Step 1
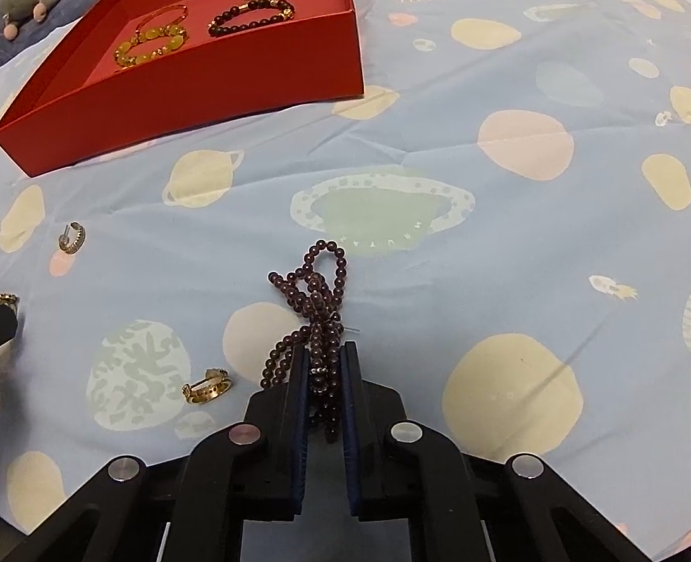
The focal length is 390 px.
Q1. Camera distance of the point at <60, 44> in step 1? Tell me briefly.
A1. Close to 22 centimetres.

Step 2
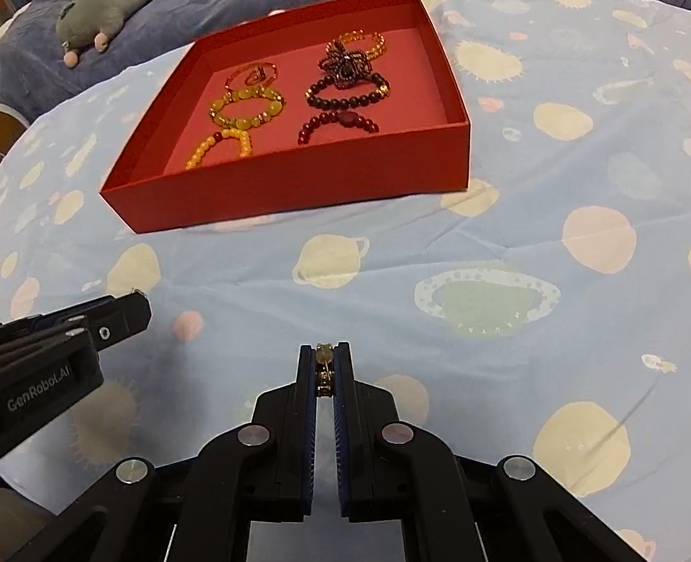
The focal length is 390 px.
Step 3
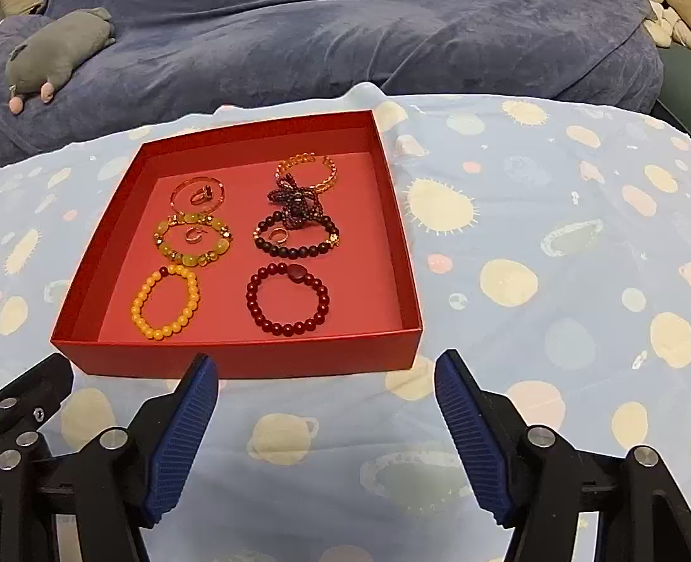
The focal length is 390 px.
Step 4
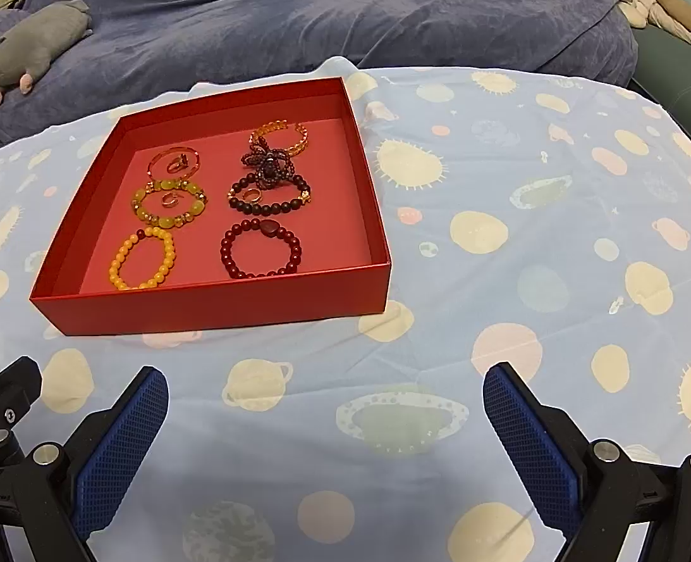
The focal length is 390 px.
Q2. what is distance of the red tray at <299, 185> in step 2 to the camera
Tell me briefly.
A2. Looks like 22 centimetres.

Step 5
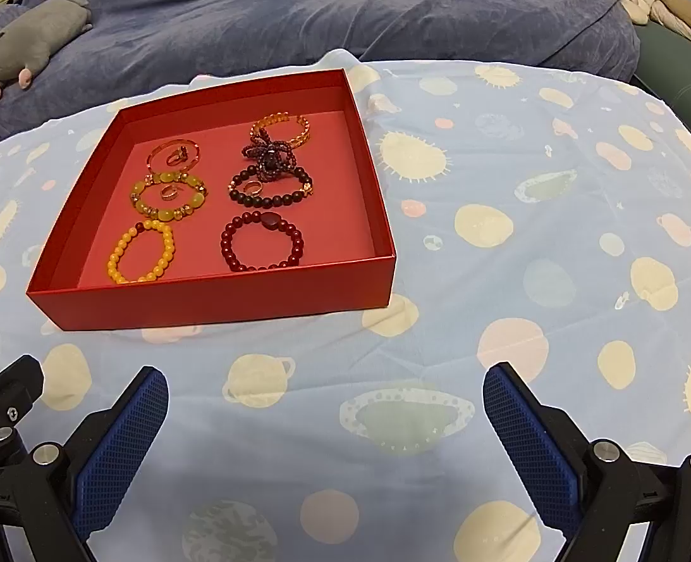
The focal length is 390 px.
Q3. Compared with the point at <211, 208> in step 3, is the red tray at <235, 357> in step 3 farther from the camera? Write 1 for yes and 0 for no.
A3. 0

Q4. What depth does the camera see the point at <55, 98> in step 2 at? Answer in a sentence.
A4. It's 90 centimetres away.

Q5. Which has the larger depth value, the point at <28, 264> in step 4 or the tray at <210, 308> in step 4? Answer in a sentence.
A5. My answer is the point at <28, 264> in step 4.

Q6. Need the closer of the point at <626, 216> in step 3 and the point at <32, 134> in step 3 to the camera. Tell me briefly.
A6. the point at <626, 216> in step 3

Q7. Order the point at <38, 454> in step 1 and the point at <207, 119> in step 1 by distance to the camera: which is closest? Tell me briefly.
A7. the point at <38, 454> in step 1

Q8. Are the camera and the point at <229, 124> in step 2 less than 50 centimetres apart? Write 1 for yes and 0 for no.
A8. 1

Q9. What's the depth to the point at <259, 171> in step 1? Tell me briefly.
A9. Roughly 17 centimetres from the viewpoint.

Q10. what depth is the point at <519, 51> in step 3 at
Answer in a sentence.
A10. I'd estimate 76 centimetres.

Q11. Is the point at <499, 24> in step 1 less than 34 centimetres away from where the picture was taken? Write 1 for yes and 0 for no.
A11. 1

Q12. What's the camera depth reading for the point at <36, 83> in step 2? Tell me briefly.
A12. Close to 86 centimetres.

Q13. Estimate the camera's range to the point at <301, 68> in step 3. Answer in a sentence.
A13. Its depth is about 79 centimetres.

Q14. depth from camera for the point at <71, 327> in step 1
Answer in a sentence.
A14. That's 15 centimetres.

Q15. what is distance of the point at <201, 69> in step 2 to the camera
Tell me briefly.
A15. 36 centimetres, roughly.

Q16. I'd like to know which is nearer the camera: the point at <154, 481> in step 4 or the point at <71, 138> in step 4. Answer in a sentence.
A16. The closer one is the point at <154, 481> in step 4.

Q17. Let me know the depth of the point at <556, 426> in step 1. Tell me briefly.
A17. Approximately 11 centimetres.

